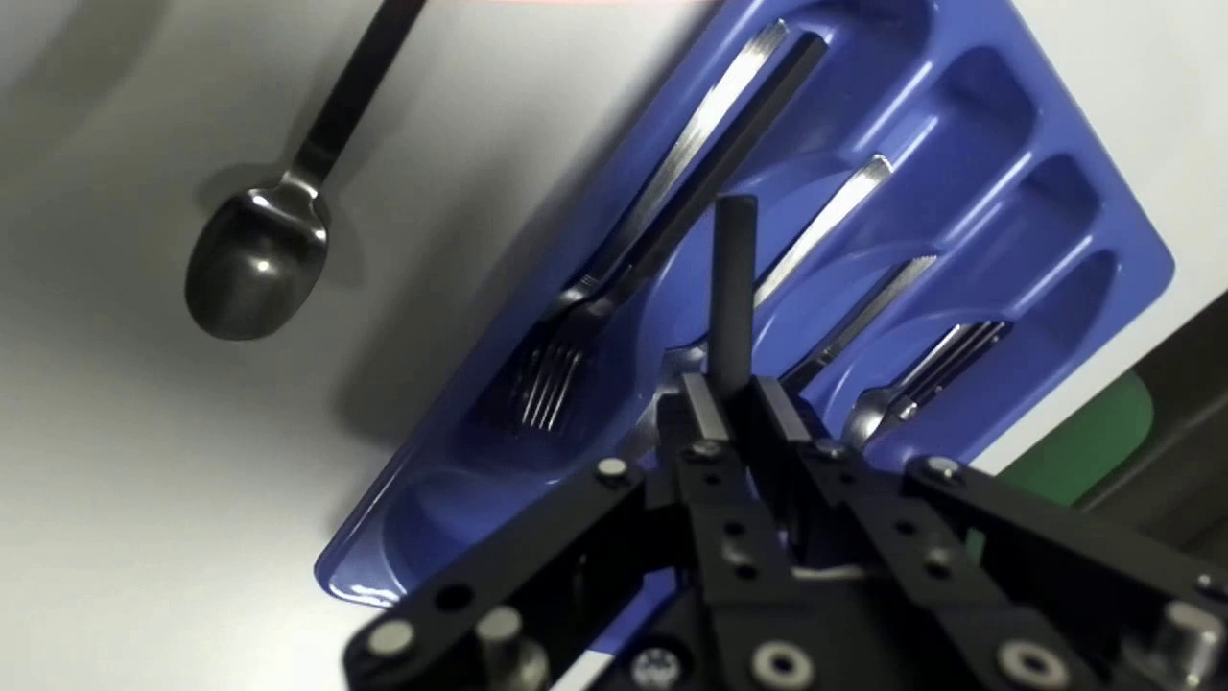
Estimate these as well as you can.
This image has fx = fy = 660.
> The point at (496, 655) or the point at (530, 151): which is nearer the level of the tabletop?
The one that's lower is the point at (530, 151).
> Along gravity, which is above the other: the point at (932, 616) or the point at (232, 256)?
The one that's higher is the point at (932, 616).
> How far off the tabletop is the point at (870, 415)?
The point at (870, 415) is 0.6 inches above the tabletop.
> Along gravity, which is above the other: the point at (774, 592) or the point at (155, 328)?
The one that's higher is the point at (774, 592).
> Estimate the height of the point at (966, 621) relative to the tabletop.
The point at (966, 621) is 8.5 inches above the tabletop.
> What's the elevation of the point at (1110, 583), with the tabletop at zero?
The point at (1110, 583) is 8.3 inches above the tabletop.
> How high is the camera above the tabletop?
The lens's height over the tabletop is 9.8 inches.
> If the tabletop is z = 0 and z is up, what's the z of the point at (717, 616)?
Relative to the tabletop, the height of the point at (717, 616) is 8.2 inches.
